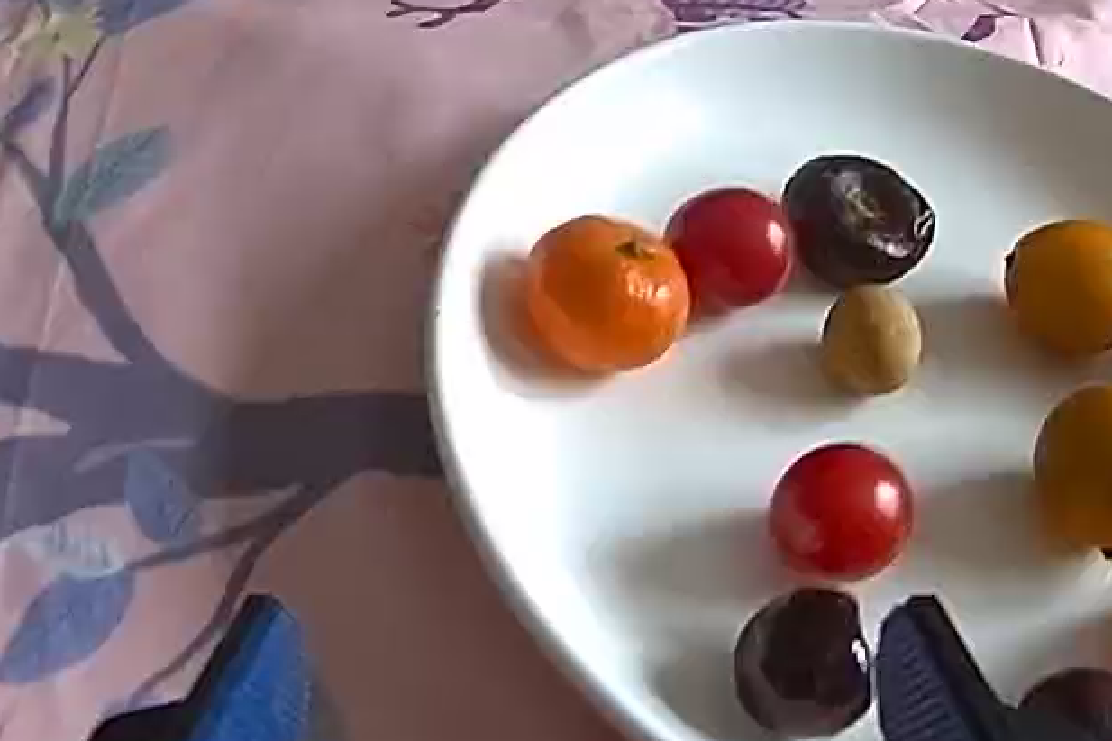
For the fruit group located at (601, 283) to get to the red tomato located at (840, 512), it must be dragged across the image to the right.
the on-screen vertical direction for getting the fruit group to the red tomato located at (840, 512) is down
